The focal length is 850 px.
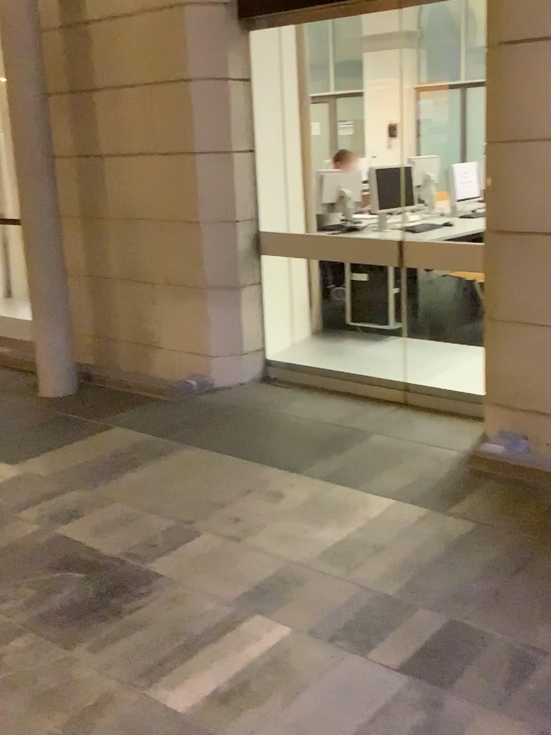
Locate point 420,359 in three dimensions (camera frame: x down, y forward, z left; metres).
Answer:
(-0.04, 4.78, -0.82)

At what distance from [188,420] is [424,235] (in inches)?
60.2

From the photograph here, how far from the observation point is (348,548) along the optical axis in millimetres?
2980

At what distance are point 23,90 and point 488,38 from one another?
2.58 meters

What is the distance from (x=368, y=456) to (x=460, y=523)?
0.76 m

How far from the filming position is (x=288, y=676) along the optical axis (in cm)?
232

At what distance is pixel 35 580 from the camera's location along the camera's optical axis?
9.54 ft

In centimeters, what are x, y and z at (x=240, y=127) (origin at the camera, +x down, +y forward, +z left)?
(-134, 469, 20)

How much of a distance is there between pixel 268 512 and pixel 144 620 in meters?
0.79

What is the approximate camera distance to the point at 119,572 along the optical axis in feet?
9.59

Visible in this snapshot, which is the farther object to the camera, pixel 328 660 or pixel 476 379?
pixel 476 379

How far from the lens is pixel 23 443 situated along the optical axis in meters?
4.20

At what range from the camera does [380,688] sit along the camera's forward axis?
7.36 ft

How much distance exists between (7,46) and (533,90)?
9.43 ft

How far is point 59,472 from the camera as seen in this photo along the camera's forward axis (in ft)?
12.6

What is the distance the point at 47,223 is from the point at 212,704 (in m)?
3.29

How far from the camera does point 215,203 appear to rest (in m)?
4.78

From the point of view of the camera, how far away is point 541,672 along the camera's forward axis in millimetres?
2252

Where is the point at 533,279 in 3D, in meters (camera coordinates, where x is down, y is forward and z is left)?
(-0.37, 3.57, -1.09)
